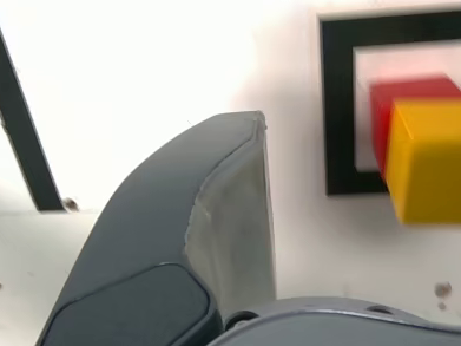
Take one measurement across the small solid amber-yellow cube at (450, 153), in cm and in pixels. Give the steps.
Actual size ≈ 5.4 cm
Opposite edges: (449, 222), (452, 99)
Size in the image = sqrt((452 - 449)^2 + (222 - 99)^2) = 123 px
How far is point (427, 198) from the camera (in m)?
0.19
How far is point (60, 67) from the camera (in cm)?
25.6
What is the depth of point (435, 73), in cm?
24.0
